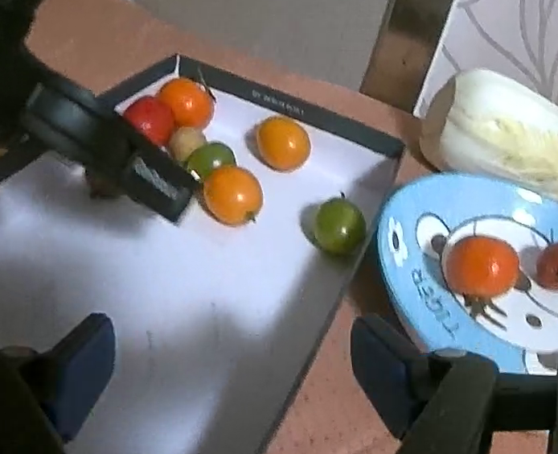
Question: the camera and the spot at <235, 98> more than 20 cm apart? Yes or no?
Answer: yes

